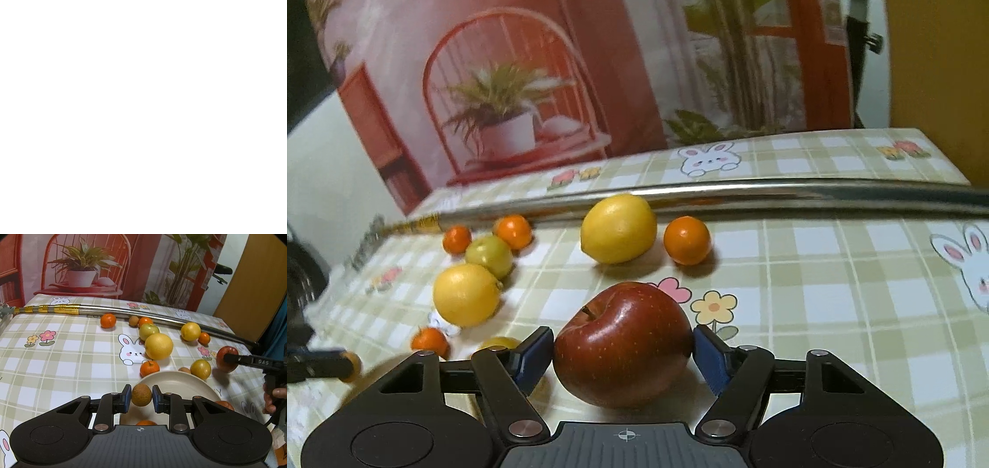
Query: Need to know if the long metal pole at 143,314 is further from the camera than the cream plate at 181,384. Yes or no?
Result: yes
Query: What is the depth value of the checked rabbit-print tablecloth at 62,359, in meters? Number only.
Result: 0.222
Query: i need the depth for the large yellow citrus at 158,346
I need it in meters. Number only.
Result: 0.252
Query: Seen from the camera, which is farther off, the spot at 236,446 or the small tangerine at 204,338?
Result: small tangerine at 204,338
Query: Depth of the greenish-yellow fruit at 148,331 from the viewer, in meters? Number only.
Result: 0.291
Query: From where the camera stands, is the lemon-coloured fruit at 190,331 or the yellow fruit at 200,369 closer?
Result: yellow fruit
